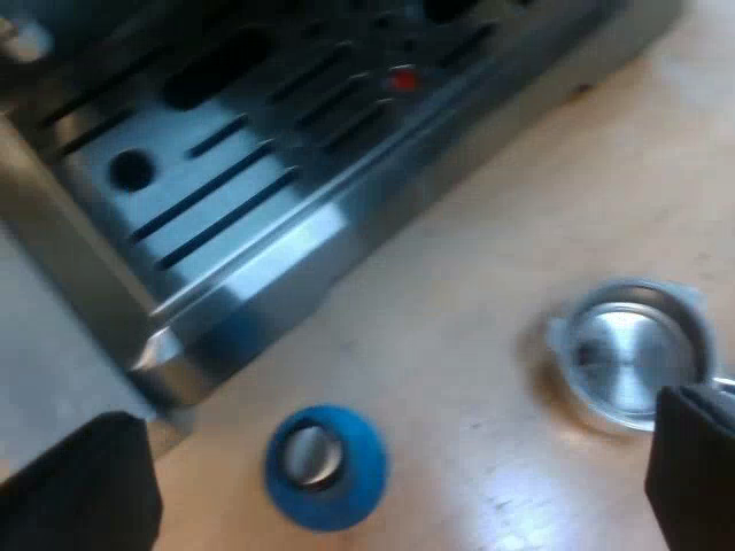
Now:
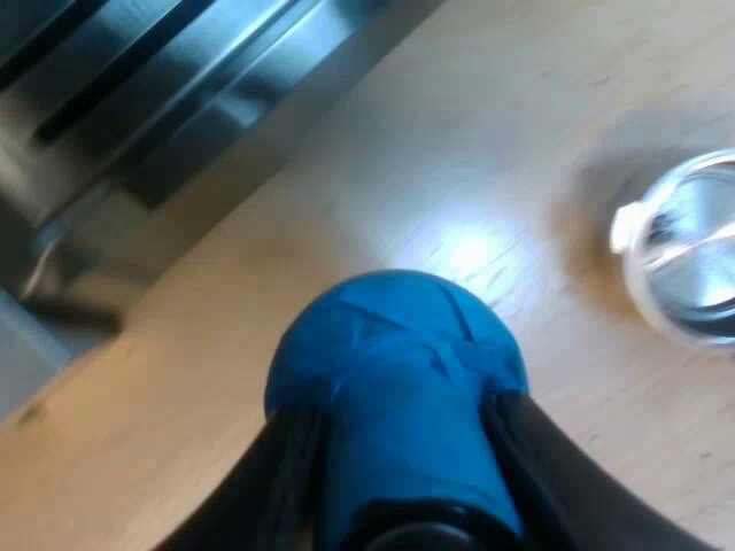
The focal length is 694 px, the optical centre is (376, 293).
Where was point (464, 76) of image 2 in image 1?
[443, 264]
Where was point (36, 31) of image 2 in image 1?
[168, 211]
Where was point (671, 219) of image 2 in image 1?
[594, 347]
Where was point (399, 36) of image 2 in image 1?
[396, 236]
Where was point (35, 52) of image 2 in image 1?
[165, 222]
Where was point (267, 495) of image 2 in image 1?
on the gripper
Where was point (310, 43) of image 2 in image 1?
[330, 222]
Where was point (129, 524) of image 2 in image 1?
out of view
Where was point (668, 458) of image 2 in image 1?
out of view
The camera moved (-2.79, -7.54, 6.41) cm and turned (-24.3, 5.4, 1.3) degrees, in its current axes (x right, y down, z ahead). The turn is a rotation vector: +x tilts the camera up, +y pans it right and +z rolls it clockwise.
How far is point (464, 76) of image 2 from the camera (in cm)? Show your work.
In image 1: (443, 264)
Lens distortion: small
Without the rotation = (443, 264) rotated by (24.3, -5.4, -1.3) degrees = (376, -56)
Shift in y = -56 - 76 = -132 px
Pixels from centre = -56 - 293 = -349 px
Depth = (focal length × move down - pixels from centre × move ahead) / shift = (694 × (-7.54) - (-349) × 6.41) / (-132) = (-5232.76 - (-2237.09)) / (-132) = -2995.67 / (-132) = 22.7 cm
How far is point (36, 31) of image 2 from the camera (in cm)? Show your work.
In image 1: (168, 211)
Lens distortion: small
Without the rotation = (168, 211) rotated by (24.3, -5.4, -1.3) degrees = (47, -128)
Shift in y = -128 - 31 = -159 px
Pixels from centre = -128 - 293 = -421 px
Depth = (focal length × move down - pixels from centre × move ahead) / shift = (694 × (-7.54) - (-421) × 6.41) / (-159) = (-5232.76 - (-2698.61)) / (-159) = -2534.15 / (-159) = 15.9 cm
